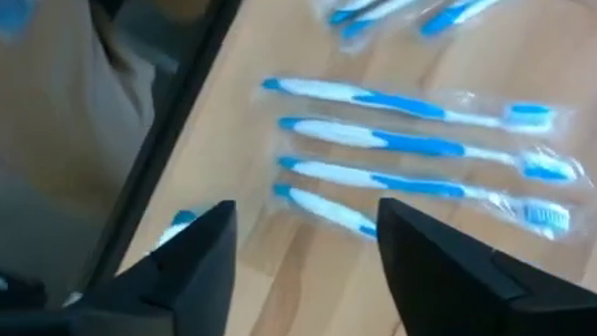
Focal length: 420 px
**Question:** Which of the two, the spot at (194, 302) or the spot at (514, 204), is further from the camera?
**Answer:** the spot at (514, 204)

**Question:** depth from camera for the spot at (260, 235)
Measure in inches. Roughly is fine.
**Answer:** 11 in

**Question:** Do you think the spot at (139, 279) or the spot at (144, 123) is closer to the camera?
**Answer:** the spot at (139, 279)

